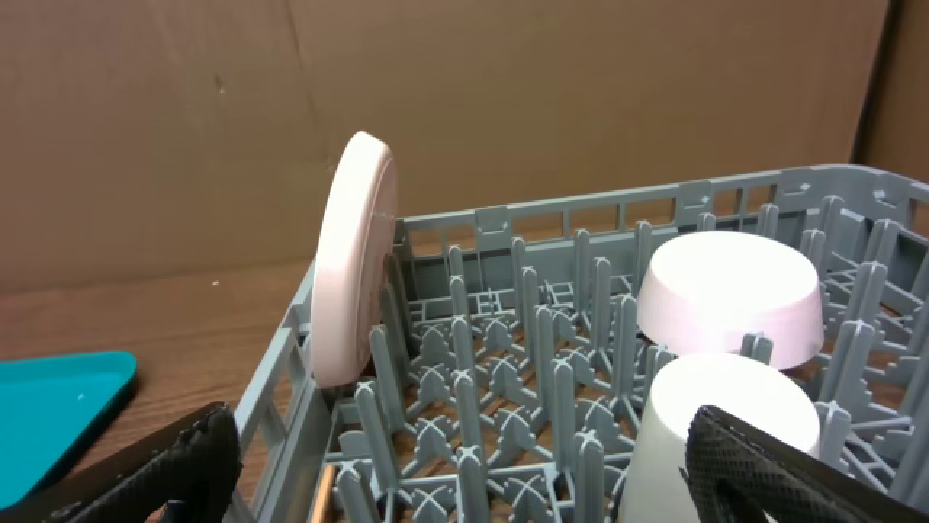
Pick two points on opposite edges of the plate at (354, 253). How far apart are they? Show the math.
Actual size ≈ 15.7 cm
Edge pixels: (330, 386), (374, 137)
Size in pixels = √((374 - 330)² + (386 - 137)²) = 253 px
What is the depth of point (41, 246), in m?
0.63
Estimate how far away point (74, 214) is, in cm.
60.6
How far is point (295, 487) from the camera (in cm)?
25.9
